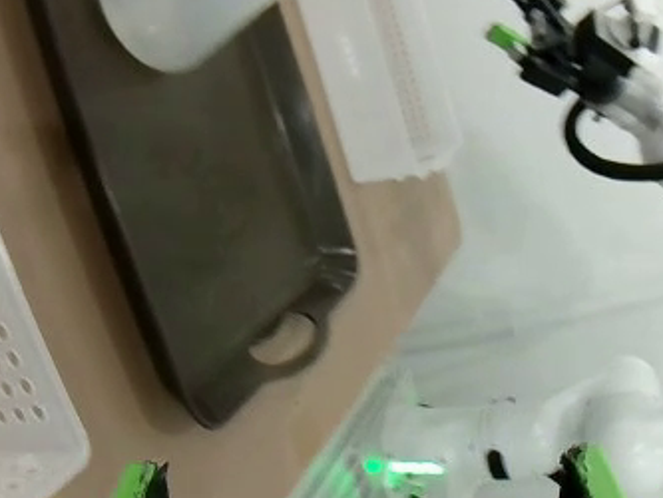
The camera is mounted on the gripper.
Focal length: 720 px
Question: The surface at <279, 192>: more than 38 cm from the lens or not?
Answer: Yes

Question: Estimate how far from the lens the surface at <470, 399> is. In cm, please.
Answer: About 190 cm

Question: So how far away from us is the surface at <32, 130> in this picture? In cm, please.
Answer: About 37 cm

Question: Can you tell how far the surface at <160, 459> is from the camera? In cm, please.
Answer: About 41 cm

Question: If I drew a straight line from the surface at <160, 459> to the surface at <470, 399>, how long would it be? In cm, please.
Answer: About 159 cm

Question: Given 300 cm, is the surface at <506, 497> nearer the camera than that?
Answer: Yes

